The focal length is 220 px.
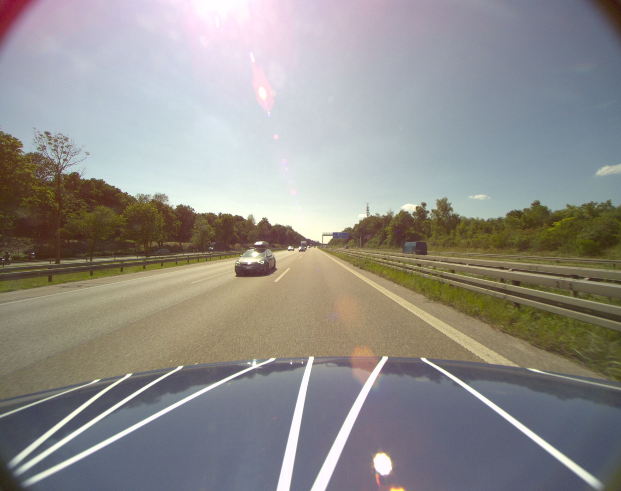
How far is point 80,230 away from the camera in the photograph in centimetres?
1992

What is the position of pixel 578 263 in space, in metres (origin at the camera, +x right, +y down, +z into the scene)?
(24.37, 1.42, 19.92)

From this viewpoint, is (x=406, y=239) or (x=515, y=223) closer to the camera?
(x=515, y=223)

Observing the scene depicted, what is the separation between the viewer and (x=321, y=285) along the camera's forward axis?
9.09 m

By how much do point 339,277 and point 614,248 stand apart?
109ft

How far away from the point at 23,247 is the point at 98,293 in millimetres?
55473

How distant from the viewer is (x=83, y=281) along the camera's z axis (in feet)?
38.0

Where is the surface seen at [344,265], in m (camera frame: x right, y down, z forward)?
(2.51, 1.33, 16.85)

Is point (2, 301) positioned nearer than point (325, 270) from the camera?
Yes

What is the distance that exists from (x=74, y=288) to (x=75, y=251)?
2155 inches

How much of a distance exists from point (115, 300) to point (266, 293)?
5.01 metres

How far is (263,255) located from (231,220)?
161 feet

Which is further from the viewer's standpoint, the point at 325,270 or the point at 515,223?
the point at 515,223

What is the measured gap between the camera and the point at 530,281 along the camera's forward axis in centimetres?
665

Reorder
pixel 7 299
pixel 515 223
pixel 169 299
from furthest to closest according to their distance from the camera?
pixel 515 223 > pixel 7 299 > pixel 169 299

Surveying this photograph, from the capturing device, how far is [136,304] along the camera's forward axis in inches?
261

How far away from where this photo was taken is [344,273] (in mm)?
11965

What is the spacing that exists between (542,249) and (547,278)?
113 ft

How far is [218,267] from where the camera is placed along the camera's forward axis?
1842cm

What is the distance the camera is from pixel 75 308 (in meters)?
6.38

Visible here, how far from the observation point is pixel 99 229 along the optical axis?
22.1 metres

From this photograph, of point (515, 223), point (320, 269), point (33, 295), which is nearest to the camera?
point (33, 295)

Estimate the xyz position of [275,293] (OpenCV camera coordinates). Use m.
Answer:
(-1.32, 1.62, 7.85)
